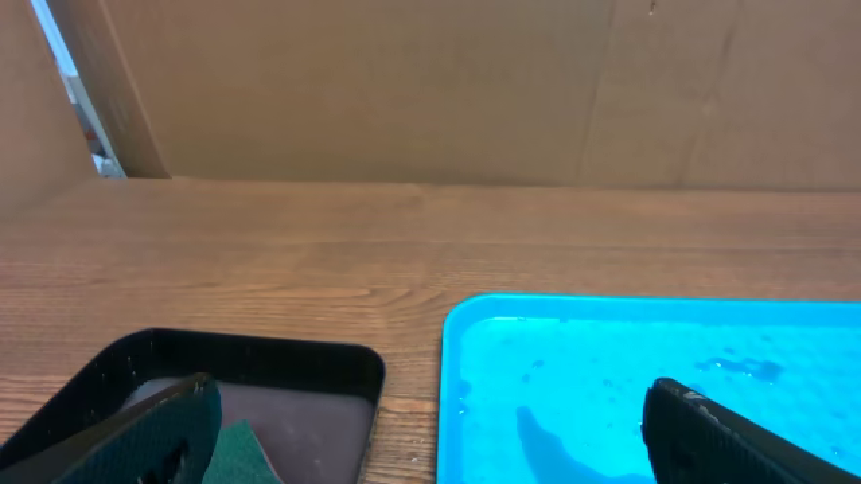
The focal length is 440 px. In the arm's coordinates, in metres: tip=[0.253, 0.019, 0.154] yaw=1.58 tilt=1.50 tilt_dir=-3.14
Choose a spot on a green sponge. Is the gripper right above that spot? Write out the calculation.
Green sponge: at (240, 449)
Going straight down, the gripper lands: below the picture
Gap right in the picture ≈ -0.100 m
Gap up in the picture ≈ 0.080 m
Picture right, in the arm's axes = (cos(yaw), sin(yaw)) = (cos(1.58), sin(1.58)) = (-0.009, 1.000)
Picture up, in the arm's axes = (-sin(yaw), cos(yaw)) = (-1.000, -0.009)
Move = gap right × picture right + gap up × picture up = -0.100 × (-0.009, 1.000) + 0.080 × (-1.000, -0.009) = (-0.079, -0.101) m
New position = tip + move = (0.253, 0.019) + (-0.079, -0.101) = (0.174, -0.082) m
Length of the move = √((-0.079)² + (-0.101)²) = 0.128 m
Lined up (within 0.02 m)? 0.128 ≥ 0.02, so no
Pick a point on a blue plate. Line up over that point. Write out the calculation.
Blue plate: at (554, 358)
Going straight down, the gripper lands: below the picture
Gap right in the picture ≈ 0.096 m
Gap up in the picture ≈ 0.175 m
Picture right, in the arm's axes = (cos(yaw), sin(yaw)) = (cos(1.58), sin(1.58)) = (-0.009, 1.000)
Picture up, in the arm's axes = (-sin(yaw), cos(yaw)) = (-1.000, -0.009)
Move = gap right × picture right + gap up × picture up = 0.096 × (-0.009, 1.000) + 0.175 × (-1.000, -0.009) = (-0.176, 0.094) m
New position = tip + move = (0.253, 0.019) + (-0.176, 0.094) = (0.077, 0.113) m
Length of the move = √((-0.176)² + 0.094²) = 0.200 m
Already lined up (within 0.02 m)? 0.200 ≥ 0.02, so no
